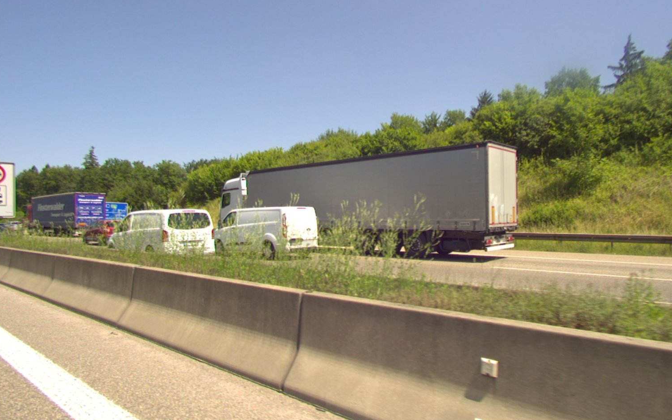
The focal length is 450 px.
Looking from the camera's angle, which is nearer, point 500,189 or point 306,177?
point 500,189

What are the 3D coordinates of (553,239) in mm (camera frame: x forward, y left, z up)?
(19190, -9586, -1235)

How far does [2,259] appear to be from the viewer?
11665 millimetres

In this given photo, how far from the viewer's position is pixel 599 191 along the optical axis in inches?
912

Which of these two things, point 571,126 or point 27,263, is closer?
point 27,263

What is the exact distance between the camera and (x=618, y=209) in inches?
855

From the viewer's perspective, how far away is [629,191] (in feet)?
73.6

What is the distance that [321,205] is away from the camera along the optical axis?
19913 millimetres

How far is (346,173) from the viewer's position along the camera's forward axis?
18.9 metres

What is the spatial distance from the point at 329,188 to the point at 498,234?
7.68 m

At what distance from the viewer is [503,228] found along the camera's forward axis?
14.2m

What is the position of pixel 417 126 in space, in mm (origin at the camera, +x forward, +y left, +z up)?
(38897, -7227, 7162)

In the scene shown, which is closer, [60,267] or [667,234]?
[60,267]

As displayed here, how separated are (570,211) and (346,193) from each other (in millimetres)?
12146

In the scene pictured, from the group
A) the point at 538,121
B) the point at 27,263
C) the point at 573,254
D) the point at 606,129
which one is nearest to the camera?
the point at 27,263

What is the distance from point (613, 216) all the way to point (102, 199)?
4102 cm

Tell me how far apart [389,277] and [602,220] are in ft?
49.9

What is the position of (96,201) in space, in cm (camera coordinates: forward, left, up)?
(4182, 2203, 80)

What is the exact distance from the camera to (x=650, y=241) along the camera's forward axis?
55.2 ft

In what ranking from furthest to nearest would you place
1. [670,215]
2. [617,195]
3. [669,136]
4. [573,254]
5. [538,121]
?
[538,121], [669,136], [617,195], [670,215], [573,254]

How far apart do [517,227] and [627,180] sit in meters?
12.4

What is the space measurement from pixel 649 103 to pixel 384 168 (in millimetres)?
18645

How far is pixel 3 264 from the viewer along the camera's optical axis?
11.5 meters
